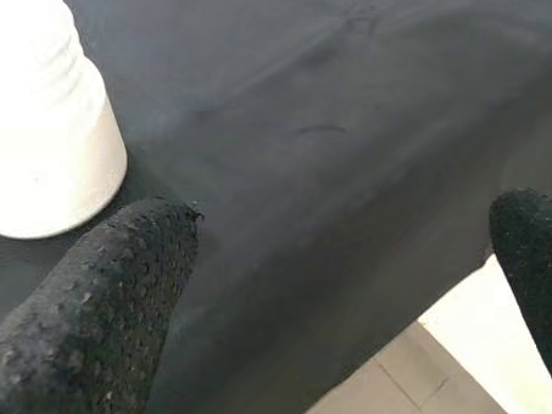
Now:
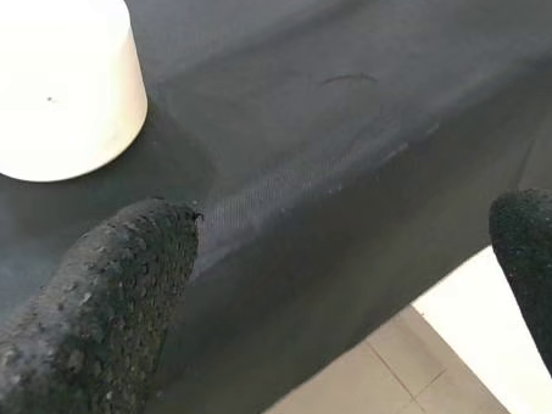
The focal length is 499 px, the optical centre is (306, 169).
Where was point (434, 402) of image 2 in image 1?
[438, 411]
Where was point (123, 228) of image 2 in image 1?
on the gripper
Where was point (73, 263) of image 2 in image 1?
on the gripper
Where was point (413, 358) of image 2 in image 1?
[416, 368]
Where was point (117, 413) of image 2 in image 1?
on the gripper
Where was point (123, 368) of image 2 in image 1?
on the gripper
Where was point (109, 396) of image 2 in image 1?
on the gripper
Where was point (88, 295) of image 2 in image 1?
on the gripper
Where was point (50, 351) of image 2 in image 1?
on the gripper
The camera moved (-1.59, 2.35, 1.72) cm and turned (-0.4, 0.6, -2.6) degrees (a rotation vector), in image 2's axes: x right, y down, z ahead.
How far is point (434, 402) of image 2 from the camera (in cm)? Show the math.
Same point in image 1: (438, 411)
Lens distortion: small
Corrected for the turn = (438, 411) rotated by (0.4, -0.6, 2.6) degrees = (421, 412)
Shift in x = 421 - 434 = -13 px
Pixels from centre = 421 - 306 = 115 px
Depth = (focal length · move right - pixels from centre · move ahead) / shift = (499 · (-1.59) - 115 · 1.72) / (-13) = (-793.41 - 197.8) / (-13) = -991.21 / (-13) = 76.2 cm
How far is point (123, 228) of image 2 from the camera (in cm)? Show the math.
Same point in image 1: it moves with the camera, so can't triangulate
Depth by eye ≈ 7.8 cm
